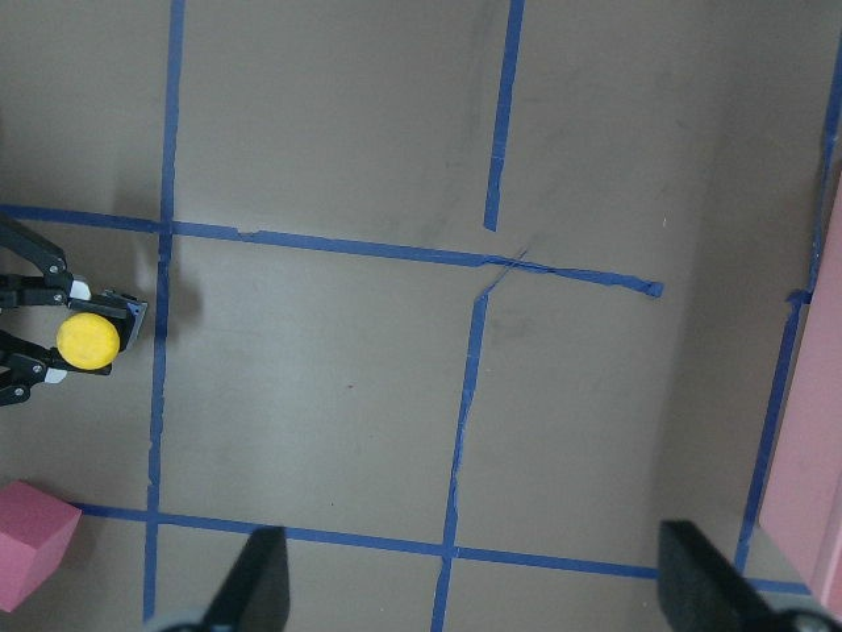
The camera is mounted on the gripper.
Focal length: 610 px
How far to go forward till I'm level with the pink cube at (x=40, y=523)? About 29.0 cm
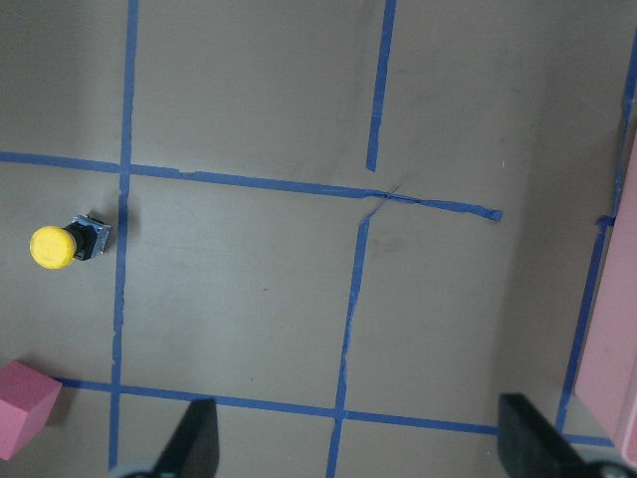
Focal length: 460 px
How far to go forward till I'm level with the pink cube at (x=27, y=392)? About 29.0 cm
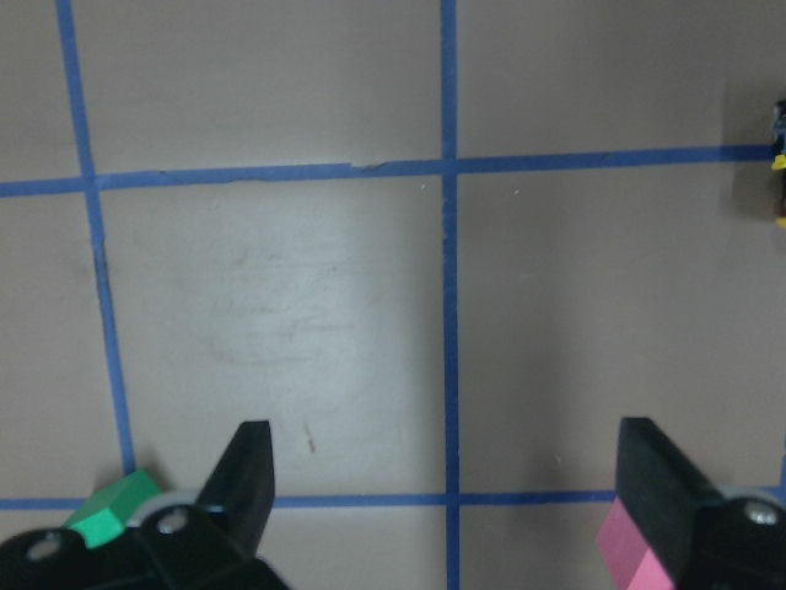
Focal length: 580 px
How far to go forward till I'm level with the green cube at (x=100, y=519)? About 18.8 cm
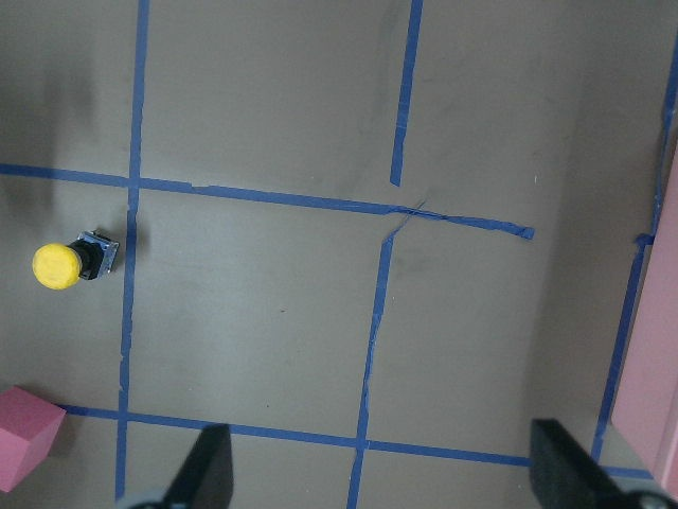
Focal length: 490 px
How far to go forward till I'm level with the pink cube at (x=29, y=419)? About 29.1 cm
